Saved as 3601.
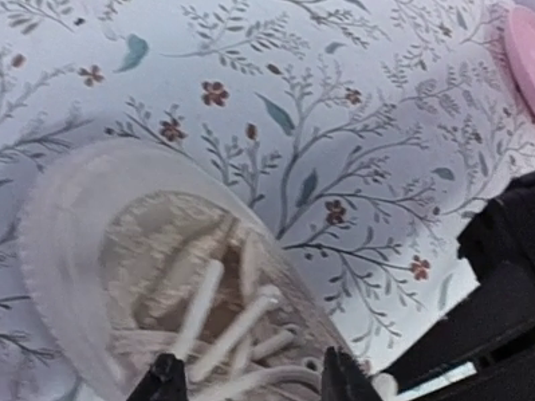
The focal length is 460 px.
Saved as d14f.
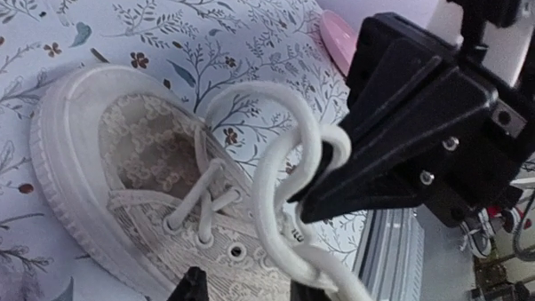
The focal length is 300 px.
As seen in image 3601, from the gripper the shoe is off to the left.
